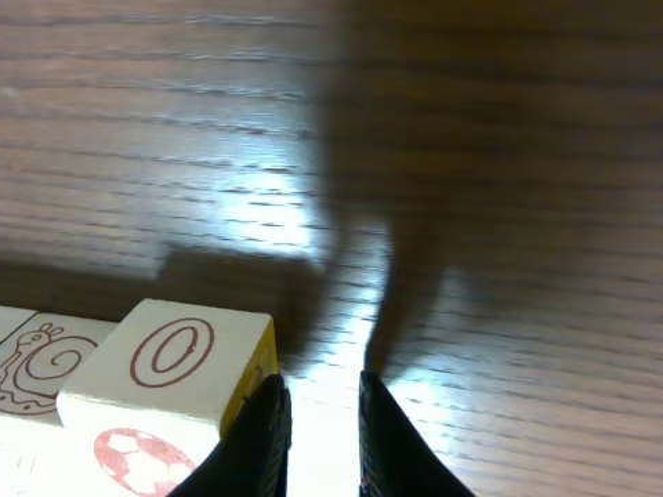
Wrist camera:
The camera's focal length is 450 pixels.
estimated depth of pixel (549,319)	3.2 inches
pixel (622,93) z distance from camera	2.5 inches
distance from pixel (39,50) to pixel (10,435)	2.9 inches
distance pixel (279,377) to pixel (549,319)	2.1 inches
lens-to-pixel (242,109) distance	2.9 inches
distance between pixel (622,93) and pixel (380,221)	1.5 inches
distance camera to pixel (10,435)	3.4 inches
